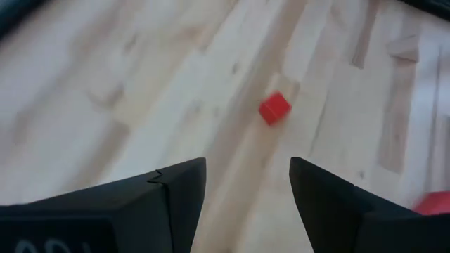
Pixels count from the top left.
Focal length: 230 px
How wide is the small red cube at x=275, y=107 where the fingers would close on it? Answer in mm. 38 mm.
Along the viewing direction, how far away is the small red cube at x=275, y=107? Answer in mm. 297 mm.
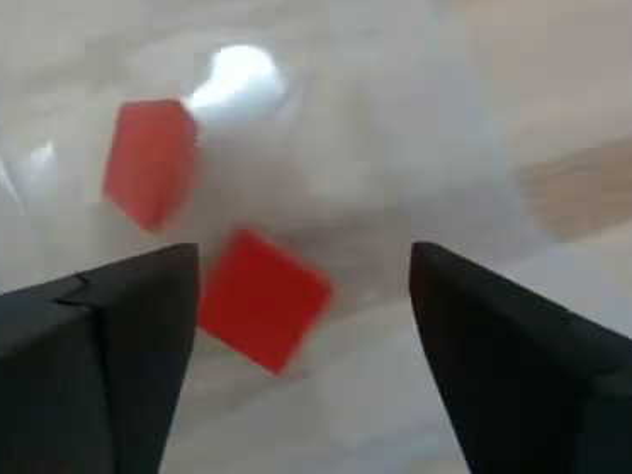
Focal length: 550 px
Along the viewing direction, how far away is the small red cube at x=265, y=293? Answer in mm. 150 mm.
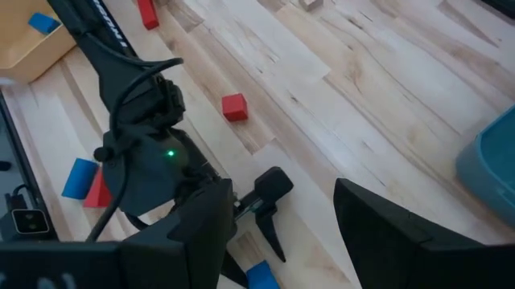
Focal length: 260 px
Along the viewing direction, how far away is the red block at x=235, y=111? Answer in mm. 376 mm.
